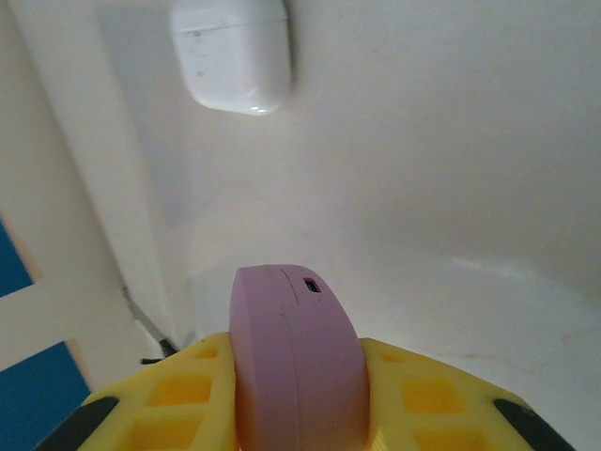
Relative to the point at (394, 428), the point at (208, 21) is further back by three inches.
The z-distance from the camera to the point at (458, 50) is three inches.
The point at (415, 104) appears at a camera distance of four inches.
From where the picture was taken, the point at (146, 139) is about eleven inches away.
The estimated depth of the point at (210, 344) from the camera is three inches.
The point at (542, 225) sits three inches from the camera.
